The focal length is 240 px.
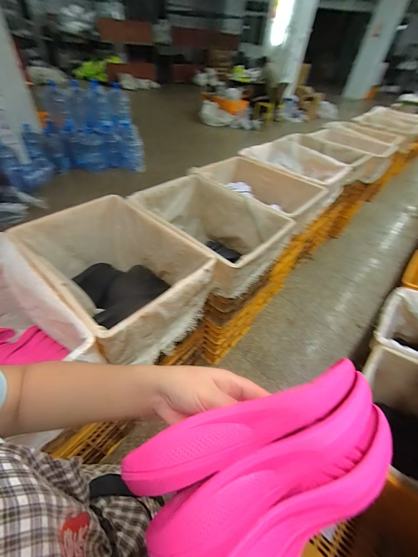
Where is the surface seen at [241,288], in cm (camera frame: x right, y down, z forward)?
(13.2, 4.1, 97.0)

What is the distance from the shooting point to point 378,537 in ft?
2.721

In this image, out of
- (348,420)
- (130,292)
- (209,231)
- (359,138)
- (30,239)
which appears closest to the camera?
(348,420)

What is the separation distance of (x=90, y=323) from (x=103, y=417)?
41.8 cm

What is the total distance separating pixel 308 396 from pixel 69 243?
119.5 centimetres

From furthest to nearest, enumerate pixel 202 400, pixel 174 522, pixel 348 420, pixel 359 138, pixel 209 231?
pixel 359 138 > pixel 209 231 > pixel 202 400 > pixel 348 420 > pixel 174 522

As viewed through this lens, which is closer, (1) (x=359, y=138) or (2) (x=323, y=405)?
(2) (x=323, y=405)

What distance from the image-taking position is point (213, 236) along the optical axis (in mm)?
1432

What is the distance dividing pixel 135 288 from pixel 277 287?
1.046m

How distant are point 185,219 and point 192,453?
137.9cm

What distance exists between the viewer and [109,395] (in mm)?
281

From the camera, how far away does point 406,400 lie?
41.79 inches

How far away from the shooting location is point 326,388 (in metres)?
0.215

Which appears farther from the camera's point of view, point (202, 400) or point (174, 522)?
point (202, 400)

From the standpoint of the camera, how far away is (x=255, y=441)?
0.209 m

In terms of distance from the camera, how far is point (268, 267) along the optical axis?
107.8 centimetres

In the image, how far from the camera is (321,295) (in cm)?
184.6

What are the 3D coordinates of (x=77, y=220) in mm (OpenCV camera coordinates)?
(-598, -265, 1087)

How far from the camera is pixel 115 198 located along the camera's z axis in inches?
42.63

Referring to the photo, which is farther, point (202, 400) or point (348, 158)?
point (348, 158)

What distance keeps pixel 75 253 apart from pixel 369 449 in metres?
1.238

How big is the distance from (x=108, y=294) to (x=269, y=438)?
1025 mm

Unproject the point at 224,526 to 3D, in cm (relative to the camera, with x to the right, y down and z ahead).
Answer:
(1.2, 18.7, 17.9)
